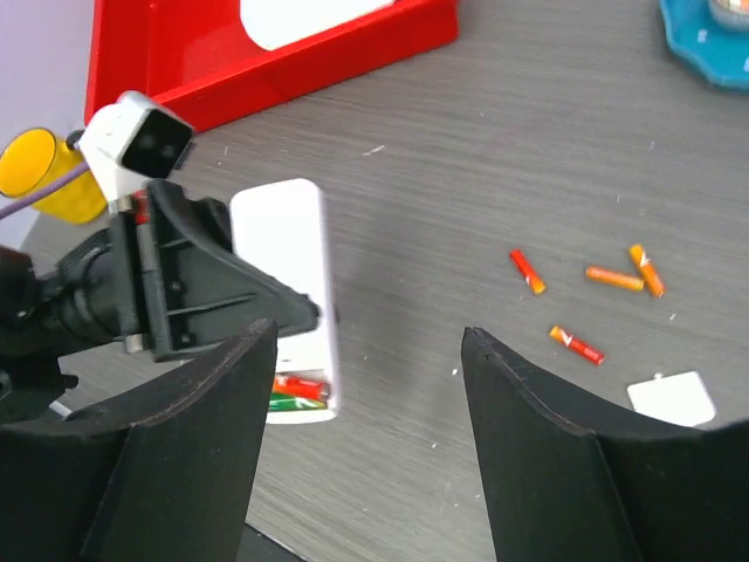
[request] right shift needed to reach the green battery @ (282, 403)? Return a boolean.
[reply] False
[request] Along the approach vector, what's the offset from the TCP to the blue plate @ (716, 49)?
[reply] 12.7 inches.
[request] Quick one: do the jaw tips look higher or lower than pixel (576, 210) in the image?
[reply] Lower.
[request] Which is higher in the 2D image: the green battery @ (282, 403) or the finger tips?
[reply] The finger tips.
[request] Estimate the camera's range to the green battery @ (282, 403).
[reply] 9.6 inches.
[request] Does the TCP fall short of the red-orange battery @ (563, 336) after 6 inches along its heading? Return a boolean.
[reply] False
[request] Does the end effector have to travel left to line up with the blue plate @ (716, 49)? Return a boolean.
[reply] False
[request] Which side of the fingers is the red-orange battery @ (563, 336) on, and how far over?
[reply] 5.9 inches to the right.
